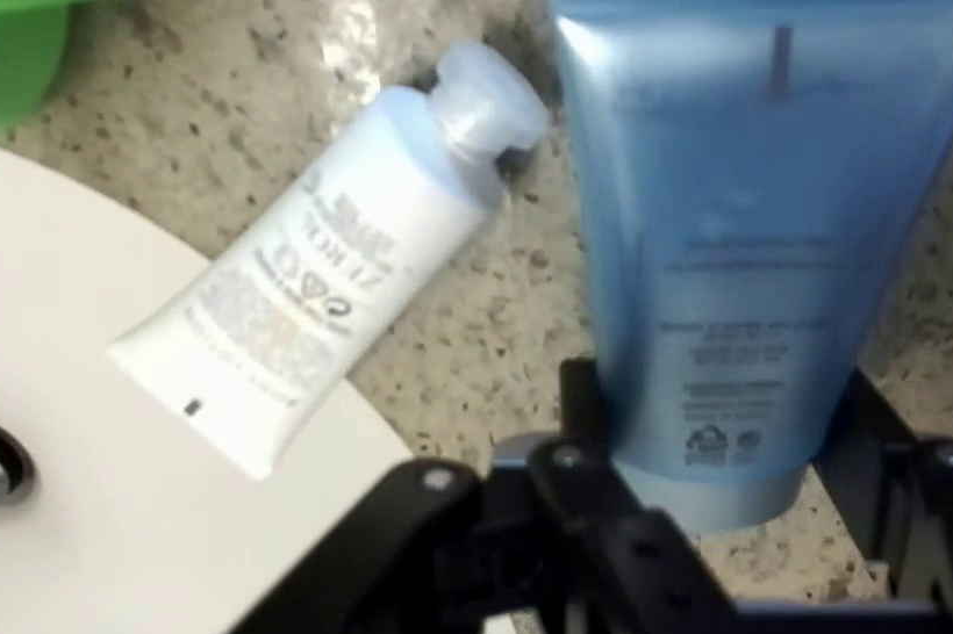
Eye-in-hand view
**Question:** What depth would a depth sensor at the camera report for the white tube at (250, 343)?
**Answer:** 6.9 inches

**Question:** How wide must the gripper open to fit around the white tube at (250, 343)?
**Answer:** 1.2 inches

